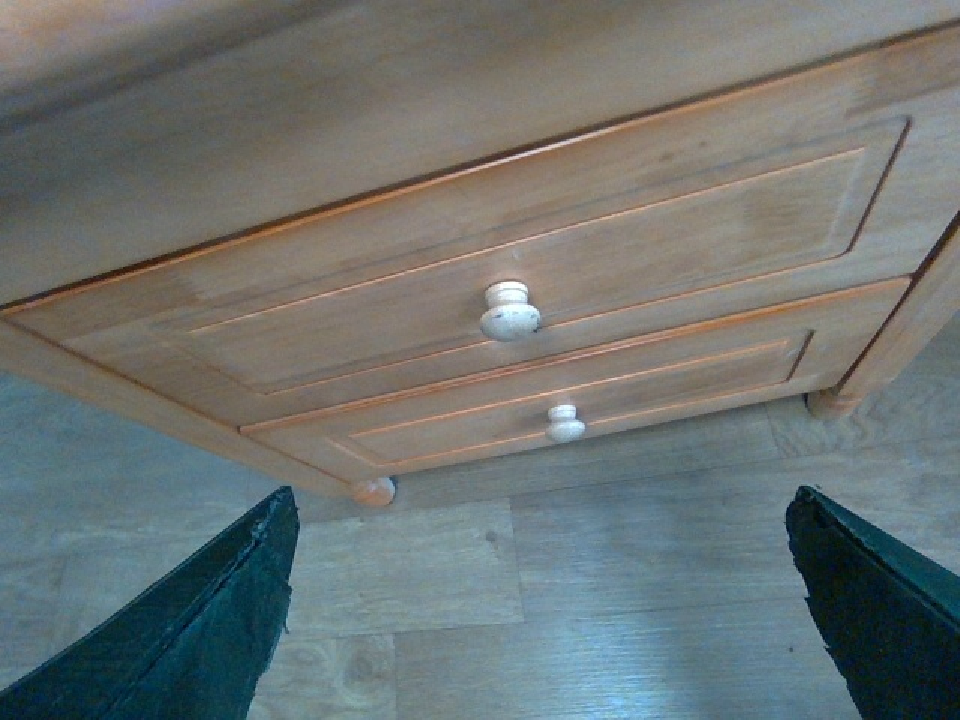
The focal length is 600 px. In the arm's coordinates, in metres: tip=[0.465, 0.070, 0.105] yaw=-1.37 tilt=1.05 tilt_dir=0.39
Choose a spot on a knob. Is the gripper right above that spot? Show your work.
Knob: at (510, 312)
Spot straight below the gripper: (660, 647)
Error right in the image: about -0.026 m
Error up in the image: about 0.101 m
Image right, in the arm's axes = (cos(yaw), sin(yaw)) = (cos(-1.37), sin(-1.37)) = (0.199, -0.980)
Image up, in the arm's axes = (-sin(yaw), cos(yaw)) = (0.980, 0.199)
Move = error right * image right + error up * image up = -0.026 * (0.199, -0.980) + 0.101 * (0.980, 0.199) = (0.094, 0.046) m
Goal = tip + move = (0.465, 0.070) + (0.094, 0.046) = (0.559, 0.116) m
Distance to move = sqrt(0.094^2 + 0.046^2) = 0.105 m
Lined up (within 0.02 m)? 0.105 >= 0.02, so no
